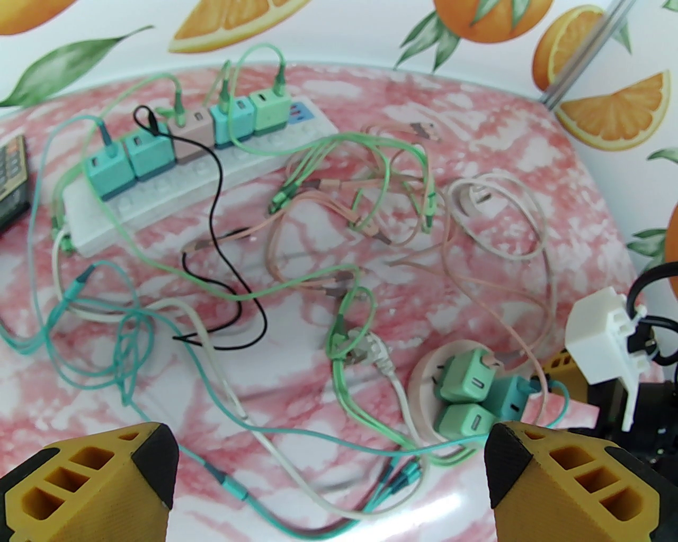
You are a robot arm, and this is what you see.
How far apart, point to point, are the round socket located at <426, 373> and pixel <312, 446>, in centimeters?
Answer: 11.3 cm
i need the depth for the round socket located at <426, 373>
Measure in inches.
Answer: 11.3 in
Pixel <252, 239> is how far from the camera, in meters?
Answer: 0.333 m
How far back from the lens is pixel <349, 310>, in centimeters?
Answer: 32.7 cm
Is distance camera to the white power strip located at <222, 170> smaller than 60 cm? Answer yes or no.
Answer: Yes
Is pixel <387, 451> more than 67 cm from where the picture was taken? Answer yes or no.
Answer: No
